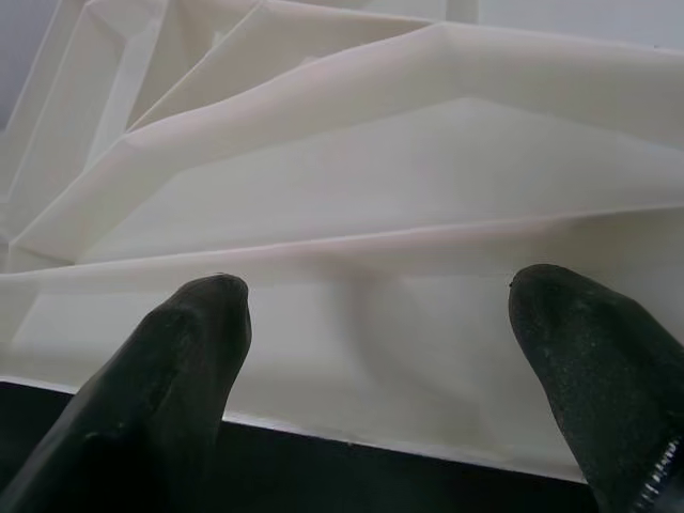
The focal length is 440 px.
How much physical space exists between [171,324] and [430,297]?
73 mm

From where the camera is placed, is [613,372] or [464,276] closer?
[613,372]

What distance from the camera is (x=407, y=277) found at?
126mm

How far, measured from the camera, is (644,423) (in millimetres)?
59

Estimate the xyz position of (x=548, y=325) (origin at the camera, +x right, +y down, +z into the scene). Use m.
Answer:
(0.039, 0.013, 0.083)

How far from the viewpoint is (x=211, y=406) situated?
0.08 m

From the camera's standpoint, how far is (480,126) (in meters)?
0.13

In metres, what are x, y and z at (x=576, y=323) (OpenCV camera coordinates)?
(0.040, 0.011, 0.074)

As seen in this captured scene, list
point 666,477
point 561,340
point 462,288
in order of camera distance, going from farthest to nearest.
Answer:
point 462,288
point 561,340
point 666,477

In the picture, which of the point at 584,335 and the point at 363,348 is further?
the point at 363,348

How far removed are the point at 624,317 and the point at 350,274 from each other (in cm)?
7.7

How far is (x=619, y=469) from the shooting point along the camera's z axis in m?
0.07

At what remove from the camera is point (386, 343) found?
12.2cm

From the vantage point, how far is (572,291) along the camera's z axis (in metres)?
0.08

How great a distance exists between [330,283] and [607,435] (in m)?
0.08

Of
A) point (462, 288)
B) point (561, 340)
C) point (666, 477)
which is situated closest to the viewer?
point (666, 477)

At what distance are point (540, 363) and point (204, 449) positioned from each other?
66 millimetres

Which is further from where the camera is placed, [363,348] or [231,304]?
[363,348]

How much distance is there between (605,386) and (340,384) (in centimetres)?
7.2

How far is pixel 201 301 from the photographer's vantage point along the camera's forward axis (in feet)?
0.25

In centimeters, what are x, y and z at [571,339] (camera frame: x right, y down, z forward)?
(4.0, 1.4, 7.6)

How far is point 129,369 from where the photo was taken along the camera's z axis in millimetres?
60

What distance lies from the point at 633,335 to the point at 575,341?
10mm
